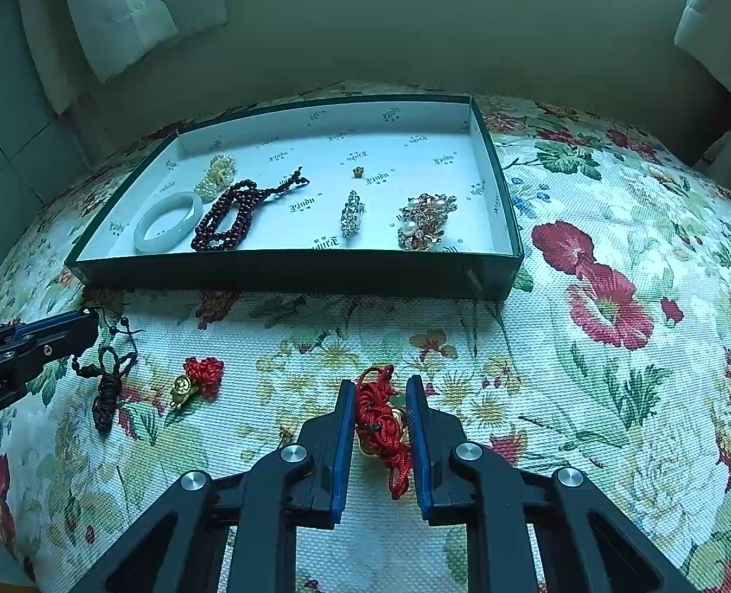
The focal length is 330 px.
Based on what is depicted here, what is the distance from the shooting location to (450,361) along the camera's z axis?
5.91 inches

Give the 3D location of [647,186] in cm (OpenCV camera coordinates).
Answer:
(27.0, -11.1, 22.3)

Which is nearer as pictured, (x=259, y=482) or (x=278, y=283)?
(x=259, y=482)

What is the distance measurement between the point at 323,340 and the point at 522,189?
0.599ft

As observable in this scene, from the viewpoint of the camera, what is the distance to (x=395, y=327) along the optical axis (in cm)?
16.5

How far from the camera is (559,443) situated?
11.8cm

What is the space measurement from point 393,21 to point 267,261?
1.555 ft

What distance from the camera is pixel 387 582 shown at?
9.4 cm

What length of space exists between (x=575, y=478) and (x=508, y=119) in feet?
1.335

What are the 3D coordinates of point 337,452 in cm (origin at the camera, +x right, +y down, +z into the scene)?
(-0.8, 4.2, 8.2)

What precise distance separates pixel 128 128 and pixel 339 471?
825 millimetres

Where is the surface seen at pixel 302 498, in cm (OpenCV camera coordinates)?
(-1.5, 4.7, 6.6)

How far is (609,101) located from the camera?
391 mm

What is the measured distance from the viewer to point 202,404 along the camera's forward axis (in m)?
0.149

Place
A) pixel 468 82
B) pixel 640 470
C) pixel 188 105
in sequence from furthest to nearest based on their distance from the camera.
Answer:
pixel 188 105 > pixel 468 82 > pixel 640 470

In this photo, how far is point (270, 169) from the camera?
0.889ft

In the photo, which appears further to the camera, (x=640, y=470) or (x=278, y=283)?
(x=278, y=283)

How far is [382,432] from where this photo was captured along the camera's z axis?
0.369ft

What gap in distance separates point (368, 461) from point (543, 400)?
8.3cm

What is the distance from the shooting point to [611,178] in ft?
0.758

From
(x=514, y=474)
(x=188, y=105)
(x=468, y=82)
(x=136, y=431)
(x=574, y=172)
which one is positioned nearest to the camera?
(x=514, y=474)

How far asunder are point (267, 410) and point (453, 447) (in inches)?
3.85

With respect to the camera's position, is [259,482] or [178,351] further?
[178,351]
